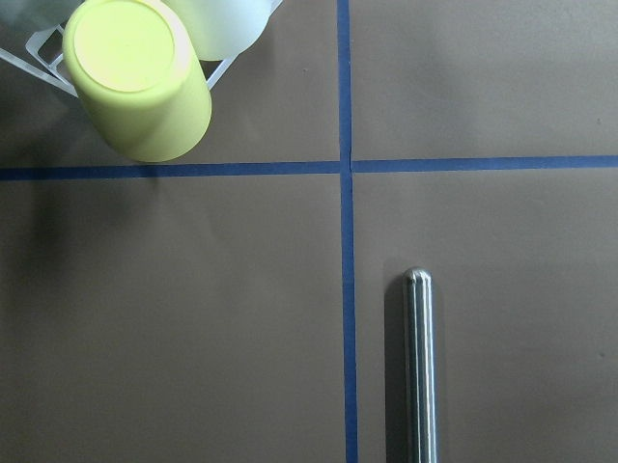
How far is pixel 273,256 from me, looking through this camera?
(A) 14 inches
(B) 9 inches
A
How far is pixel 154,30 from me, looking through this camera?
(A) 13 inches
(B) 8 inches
B
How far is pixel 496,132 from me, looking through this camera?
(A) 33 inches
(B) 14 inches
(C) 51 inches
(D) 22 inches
B
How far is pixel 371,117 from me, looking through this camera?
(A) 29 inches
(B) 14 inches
B
